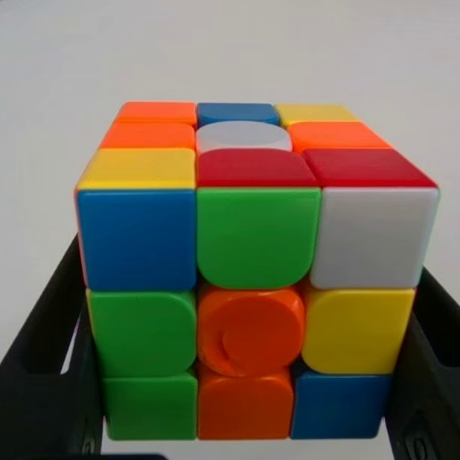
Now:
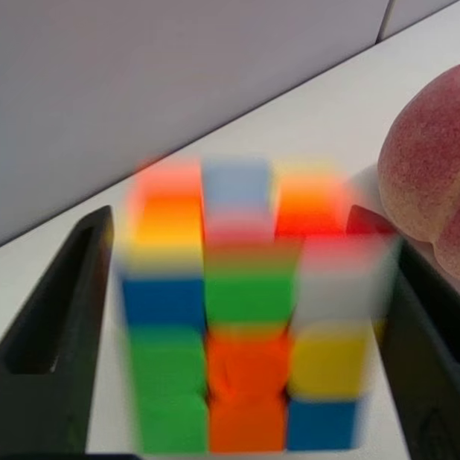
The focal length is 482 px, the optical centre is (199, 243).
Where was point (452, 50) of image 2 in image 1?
out of view
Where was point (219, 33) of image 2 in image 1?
out of view
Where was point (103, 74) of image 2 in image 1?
out of view
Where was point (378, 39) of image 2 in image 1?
out of view
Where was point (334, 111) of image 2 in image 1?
out of view
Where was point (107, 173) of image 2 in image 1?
out of view
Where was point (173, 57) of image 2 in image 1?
out of view
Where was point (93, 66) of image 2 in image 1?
out of view
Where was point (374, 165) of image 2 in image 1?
out of view
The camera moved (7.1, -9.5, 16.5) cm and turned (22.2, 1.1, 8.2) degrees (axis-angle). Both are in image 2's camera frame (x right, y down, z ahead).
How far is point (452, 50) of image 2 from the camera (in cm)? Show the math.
Match in image 1: out of view, so can't triangulate
Depth ≈ 24.8 cm
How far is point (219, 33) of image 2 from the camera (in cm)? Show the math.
Match in image 1: out of view, so can't triangulate
Depth ≈ 18.9 cm
